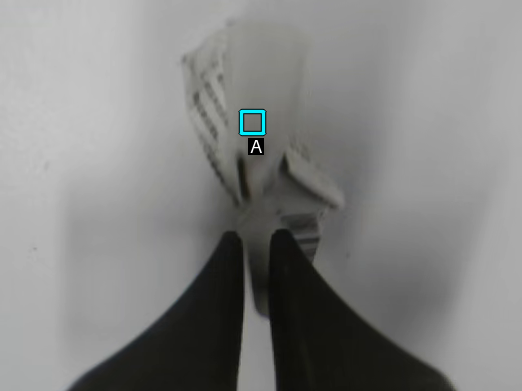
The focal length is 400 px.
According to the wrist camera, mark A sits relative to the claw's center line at 4.1cm up.
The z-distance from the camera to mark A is 11.4cm.
